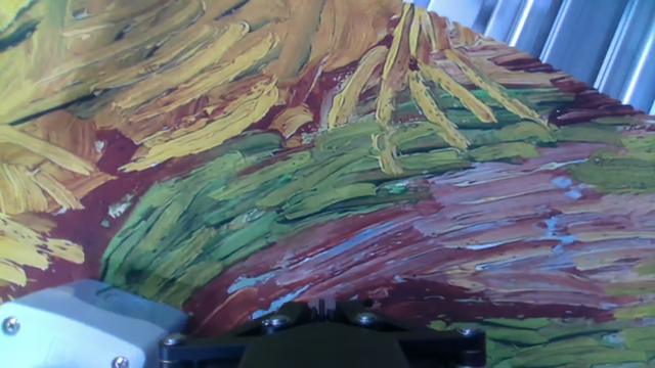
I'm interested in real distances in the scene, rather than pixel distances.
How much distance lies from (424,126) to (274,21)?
0.373 ft

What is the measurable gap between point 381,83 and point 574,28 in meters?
0.129

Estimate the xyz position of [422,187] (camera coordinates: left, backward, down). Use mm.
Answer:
(-57, -285, 5)

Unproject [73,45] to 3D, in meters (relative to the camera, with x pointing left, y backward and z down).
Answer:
(0.155, -0.280, -0.081)

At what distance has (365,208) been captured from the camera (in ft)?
0.928

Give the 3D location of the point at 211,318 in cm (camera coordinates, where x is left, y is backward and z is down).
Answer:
(7.1, -27.8, 8.3)

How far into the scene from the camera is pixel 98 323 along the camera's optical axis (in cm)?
21.5

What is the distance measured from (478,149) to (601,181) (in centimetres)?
7.8

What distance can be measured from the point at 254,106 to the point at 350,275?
0.392 feet

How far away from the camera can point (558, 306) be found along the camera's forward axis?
11.07 inches

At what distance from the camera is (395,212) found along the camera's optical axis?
283 mm

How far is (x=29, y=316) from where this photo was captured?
0.205 metres

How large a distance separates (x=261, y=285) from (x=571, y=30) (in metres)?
0.252

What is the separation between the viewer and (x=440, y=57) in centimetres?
29.0

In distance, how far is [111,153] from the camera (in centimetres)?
28.2

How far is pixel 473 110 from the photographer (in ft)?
0.946

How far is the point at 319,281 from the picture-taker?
0.918ft

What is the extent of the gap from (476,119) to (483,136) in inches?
0.46
